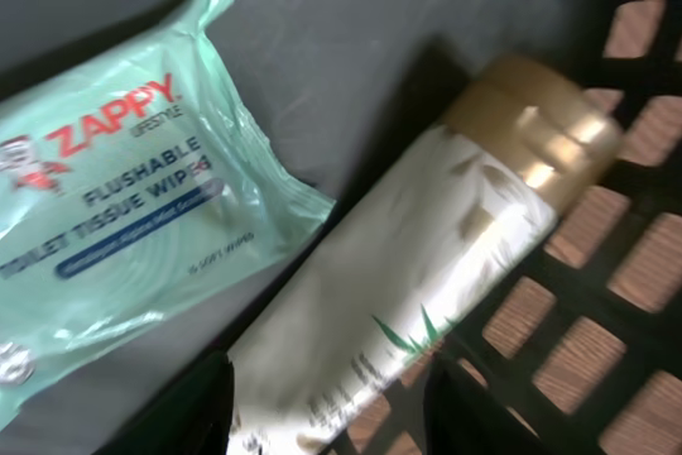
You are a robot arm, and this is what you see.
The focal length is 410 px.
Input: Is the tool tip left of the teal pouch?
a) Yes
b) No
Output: b
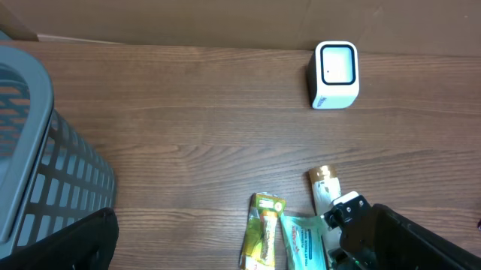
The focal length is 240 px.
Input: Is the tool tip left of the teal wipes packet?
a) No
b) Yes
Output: b
